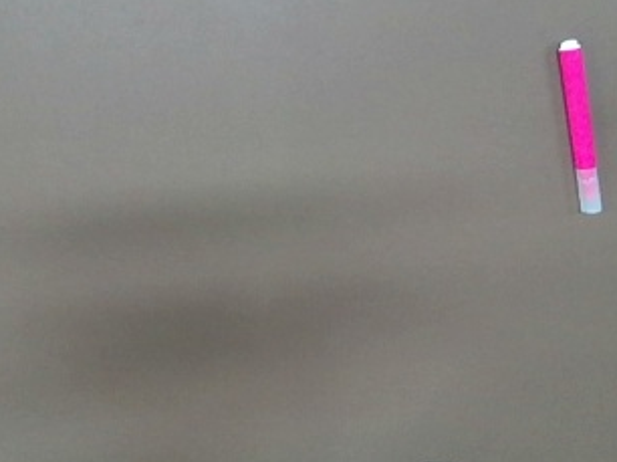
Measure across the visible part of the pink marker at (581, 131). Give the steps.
Actual size ≈ 13.3 cm
Opposite edges: (568, 41), (593, 213)
Apparent size = √((593 - 568)² + (213 - 41)²) = 174 px
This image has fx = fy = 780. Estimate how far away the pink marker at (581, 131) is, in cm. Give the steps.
Depth = focal length × actual size / apparent size = 780 × 13.3 / 174 = 59.6 cm
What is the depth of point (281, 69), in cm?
56.9
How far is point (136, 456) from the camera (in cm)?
63.2
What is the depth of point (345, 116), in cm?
57.8
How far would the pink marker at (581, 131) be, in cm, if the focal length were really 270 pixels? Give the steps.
Depth = focal length × actual size / apparent size = 270 × 13.3 / 174 = 20.6 cm
